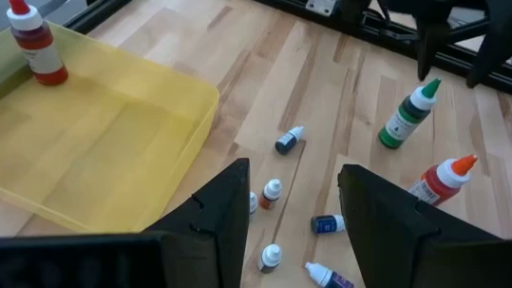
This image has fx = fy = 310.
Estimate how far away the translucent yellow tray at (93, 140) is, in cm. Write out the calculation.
Actual span ~ 19.3 cm
Edges: (51, 219), (119, 49)
Span in pixels = sqrt((119 - 51)**2 + (219 - 49)**2) = 183 px
Distance from the camera = focal length * actual span / span in pixels = 310 * 19.3 / 183 = 32.7 cm
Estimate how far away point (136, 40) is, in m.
0.469
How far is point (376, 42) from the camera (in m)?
0.582
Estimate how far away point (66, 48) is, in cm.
38.1
